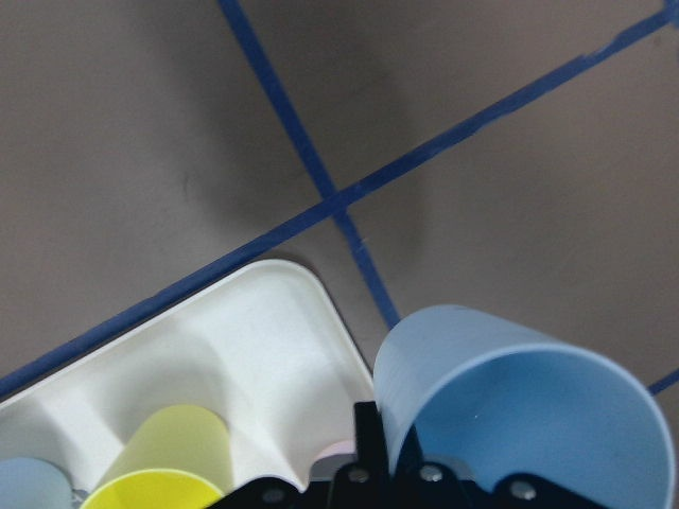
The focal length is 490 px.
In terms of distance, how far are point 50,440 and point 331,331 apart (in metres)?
0.184

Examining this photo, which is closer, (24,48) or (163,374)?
(24,48)

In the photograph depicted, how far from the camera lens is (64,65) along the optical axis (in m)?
0.261

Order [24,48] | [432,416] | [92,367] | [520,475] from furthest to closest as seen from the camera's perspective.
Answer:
1. [92,367]
2. [24,48]
3. [432,416]
4. [520,475]

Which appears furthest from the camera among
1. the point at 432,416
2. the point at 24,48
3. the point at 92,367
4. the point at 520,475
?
the point at 92,367

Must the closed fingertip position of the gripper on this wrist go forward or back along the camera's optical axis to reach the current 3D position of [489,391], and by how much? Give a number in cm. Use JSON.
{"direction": "forward", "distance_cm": 3.6}

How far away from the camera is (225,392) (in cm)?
31.0

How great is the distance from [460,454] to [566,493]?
0.088m

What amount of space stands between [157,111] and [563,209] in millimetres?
258

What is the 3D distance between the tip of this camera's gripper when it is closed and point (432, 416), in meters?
0.045

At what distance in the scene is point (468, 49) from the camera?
11.51 inches

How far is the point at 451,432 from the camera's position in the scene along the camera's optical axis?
0.644ft

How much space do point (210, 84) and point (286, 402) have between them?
0.652 feet

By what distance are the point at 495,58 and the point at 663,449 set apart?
240mm

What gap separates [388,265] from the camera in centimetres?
31.3

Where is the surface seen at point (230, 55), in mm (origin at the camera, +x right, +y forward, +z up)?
(-62, 273, 112)

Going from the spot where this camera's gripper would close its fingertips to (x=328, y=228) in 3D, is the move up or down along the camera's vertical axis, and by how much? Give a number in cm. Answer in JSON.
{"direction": "up", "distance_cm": 7.5}

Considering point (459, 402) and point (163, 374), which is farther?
point (163, 374)

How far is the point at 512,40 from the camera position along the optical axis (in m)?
0.295

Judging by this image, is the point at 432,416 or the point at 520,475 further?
the point at 432,416

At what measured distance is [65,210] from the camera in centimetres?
27.6

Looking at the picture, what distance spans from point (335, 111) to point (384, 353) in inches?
6.36

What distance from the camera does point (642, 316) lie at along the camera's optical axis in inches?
13.80

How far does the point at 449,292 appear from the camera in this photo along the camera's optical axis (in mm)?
324

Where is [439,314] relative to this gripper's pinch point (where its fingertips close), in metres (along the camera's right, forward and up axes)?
(0.024, 0.024, 0.036)

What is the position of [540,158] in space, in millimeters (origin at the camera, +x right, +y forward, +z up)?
(126, 314, 63)

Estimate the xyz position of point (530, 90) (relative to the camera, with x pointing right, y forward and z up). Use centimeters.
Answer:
(11.6, 30.3, 10.2)
